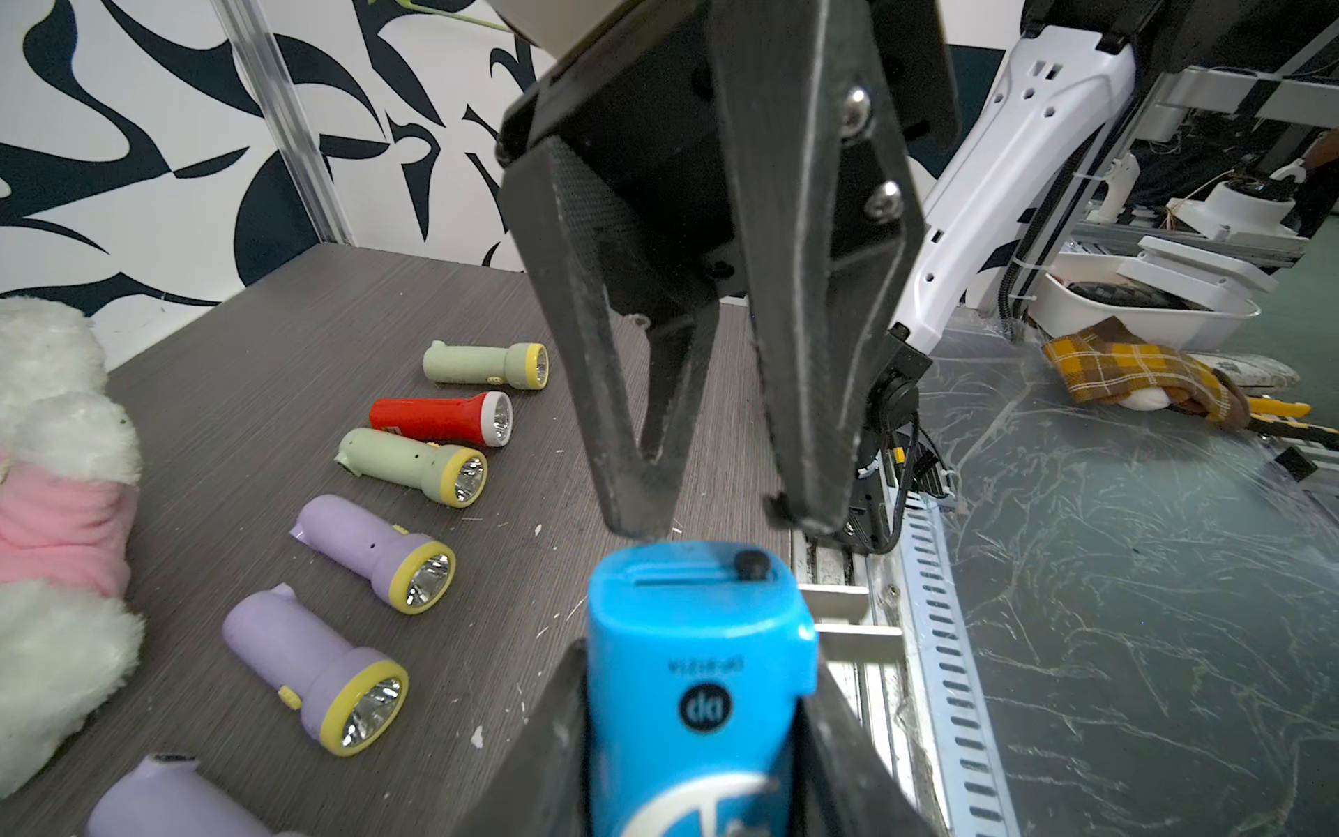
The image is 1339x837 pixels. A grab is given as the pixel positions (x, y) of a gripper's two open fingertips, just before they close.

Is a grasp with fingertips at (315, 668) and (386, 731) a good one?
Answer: No

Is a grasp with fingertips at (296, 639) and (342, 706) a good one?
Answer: No

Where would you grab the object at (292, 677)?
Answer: [[268, 723], [361, 626]]

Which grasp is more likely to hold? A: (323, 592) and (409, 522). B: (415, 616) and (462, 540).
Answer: A

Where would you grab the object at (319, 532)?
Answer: [[354, 600], [407, 527]]

